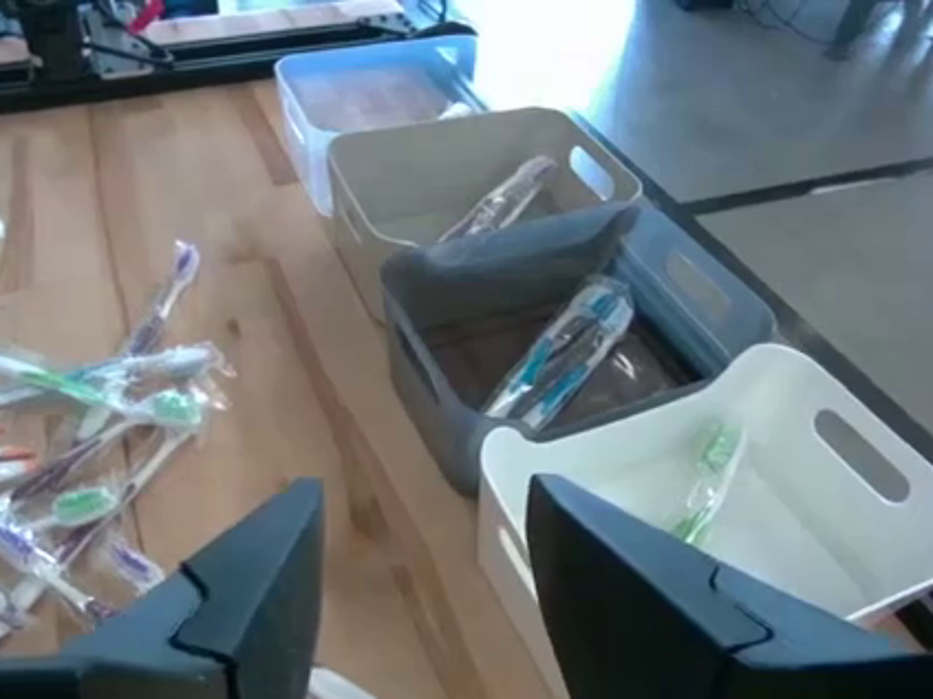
how much to nudge the hand left or right for the grey bin at pixel 477,289
(Unit: mm) Use a full sentence. The sideways correction needed to align the end effector with the grey bin at pixel 477,289 is 57 mm right.
How far to the side of the end effector does the white bin at pixel 845,521 lie? (Unit: mm) Use a full sentence. Centering the tool tip on the white bin at pixel 845,521 calls for a sideways translation of 236 mm right.
What's the range from the camera to the grey bin at pixel 477,289? (Unit: mm) Use a full sentence. The camera is separated from the grey bin at pixel 477,289 by 469 mm.
Estimate the vertical offset, in the gripper's frame, from the end-effector axis to the white bin at pixel 845,521. (Unit: mm) Use a full sentence. The gripper-frame vertical offset from the gripper line to the white bin at pixel 845,521 comes out to 139 mm down.
Report the depth value at the white bin at pixel 845,521. (Unit: mm) Use a full sentence. The camera is separated from the white bin at pixel 845,521 by 371 mm.
